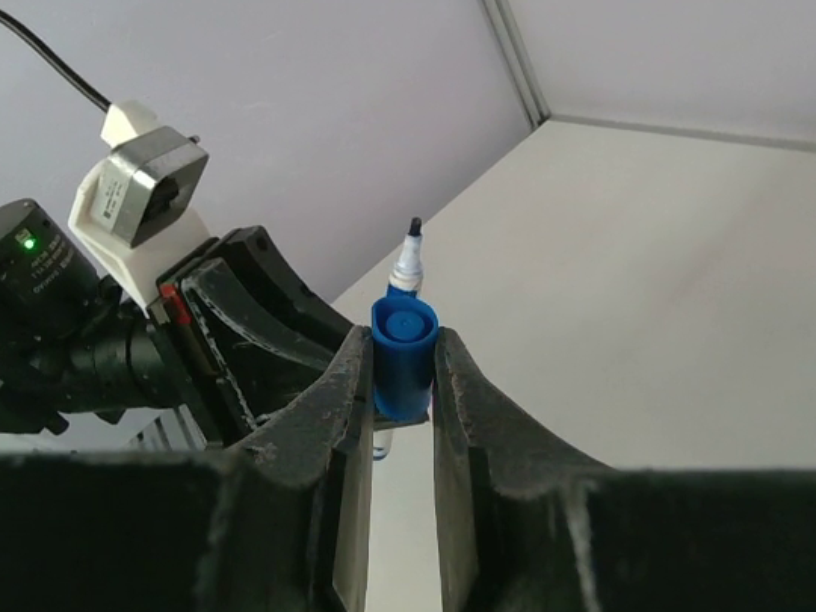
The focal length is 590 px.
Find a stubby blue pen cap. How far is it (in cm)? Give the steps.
Position in the image: (404, 321)
Edge pixels: (404, 296), (404, 420)
Size in the image = 420 - 296 = 124 px
Real size ~ 3.2 cm
Distance = focal length * real size / size in the image = 590 * 3.2 / 124 = 15.2 cm
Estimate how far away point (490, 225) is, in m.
0.816
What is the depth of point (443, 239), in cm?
84.4
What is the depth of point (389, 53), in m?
0.862
